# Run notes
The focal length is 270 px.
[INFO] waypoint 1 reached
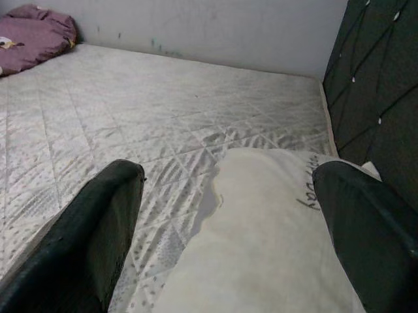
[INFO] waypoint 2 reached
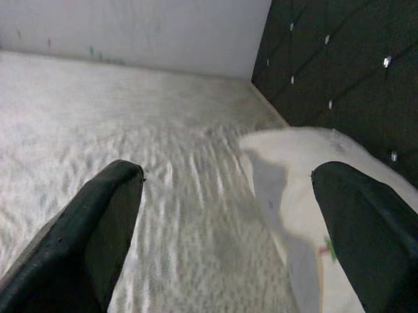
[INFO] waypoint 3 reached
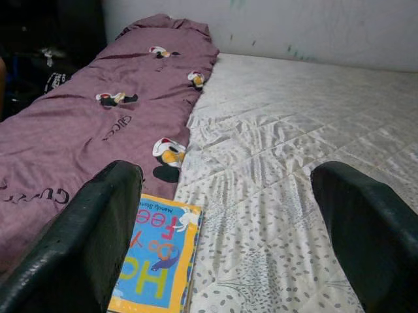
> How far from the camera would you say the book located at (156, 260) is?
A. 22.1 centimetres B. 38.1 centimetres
B
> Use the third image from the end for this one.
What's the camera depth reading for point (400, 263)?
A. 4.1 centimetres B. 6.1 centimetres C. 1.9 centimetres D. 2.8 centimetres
B
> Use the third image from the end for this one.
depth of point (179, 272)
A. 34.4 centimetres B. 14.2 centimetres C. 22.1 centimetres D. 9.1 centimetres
A
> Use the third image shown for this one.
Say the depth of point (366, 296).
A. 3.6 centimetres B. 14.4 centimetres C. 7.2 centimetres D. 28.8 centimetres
C
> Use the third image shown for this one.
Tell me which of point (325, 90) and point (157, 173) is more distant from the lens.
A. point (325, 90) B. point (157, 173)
A
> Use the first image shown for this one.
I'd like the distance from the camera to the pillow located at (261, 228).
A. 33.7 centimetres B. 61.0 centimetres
A
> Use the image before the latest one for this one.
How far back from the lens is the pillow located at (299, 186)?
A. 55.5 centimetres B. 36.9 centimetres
A
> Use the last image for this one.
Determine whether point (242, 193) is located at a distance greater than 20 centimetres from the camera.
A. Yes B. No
A
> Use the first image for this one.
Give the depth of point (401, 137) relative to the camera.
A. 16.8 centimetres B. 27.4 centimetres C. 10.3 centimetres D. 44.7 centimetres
D
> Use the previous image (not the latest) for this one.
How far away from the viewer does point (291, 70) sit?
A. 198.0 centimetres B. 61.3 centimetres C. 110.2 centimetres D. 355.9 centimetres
C
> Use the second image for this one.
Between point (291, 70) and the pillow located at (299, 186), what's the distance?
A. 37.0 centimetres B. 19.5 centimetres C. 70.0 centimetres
C
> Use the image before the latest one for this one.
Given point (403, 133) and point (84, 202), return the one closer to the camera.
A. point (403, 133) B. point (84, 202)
B
